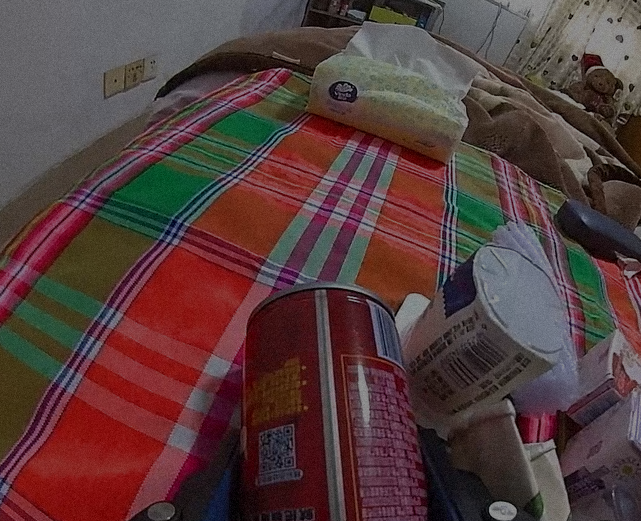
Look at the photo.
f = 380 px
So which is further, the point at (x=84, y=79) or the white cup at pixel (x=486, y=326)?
the point at (x=84, y=79)
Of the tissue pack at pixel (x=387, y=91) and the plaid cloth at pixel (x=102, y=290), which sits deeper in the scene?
the tissue pack
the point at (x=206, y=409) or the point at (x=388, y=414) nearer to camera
the point at (x=388, y=414)
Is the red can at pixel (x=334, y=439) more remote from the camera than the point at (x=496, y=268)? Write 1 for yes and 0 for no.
0
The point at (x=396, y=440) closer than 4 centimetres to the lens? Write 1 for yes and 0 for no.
0
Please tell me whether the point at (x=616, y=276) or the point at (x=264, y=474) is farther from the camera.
the point at (x=616, y=276)
